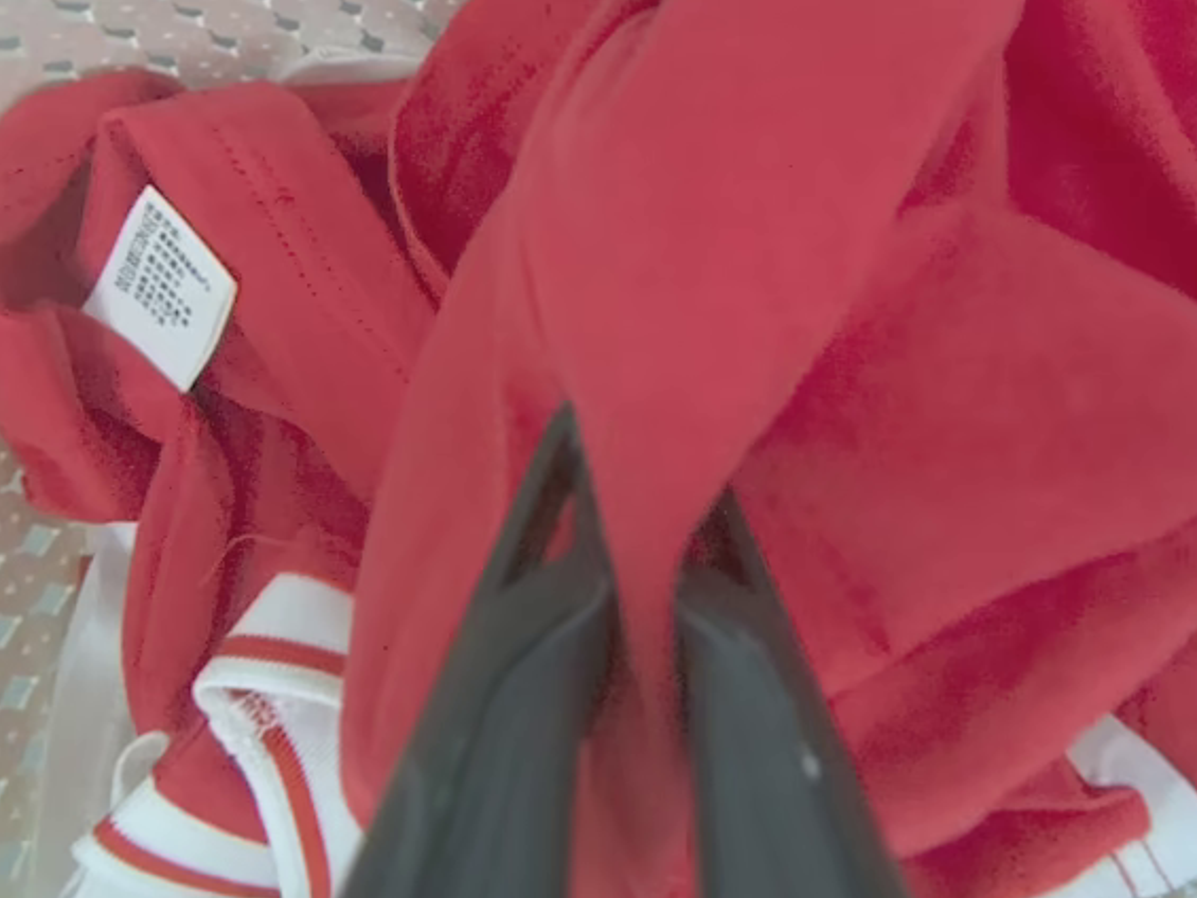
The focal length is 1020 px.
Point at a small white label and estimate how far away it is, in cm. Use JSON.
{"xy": [164, 284], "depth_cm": 18.8}
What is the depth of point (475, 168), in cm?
18.2
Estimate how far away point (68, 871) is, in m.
0.18
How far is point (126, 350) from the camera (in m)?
0.20
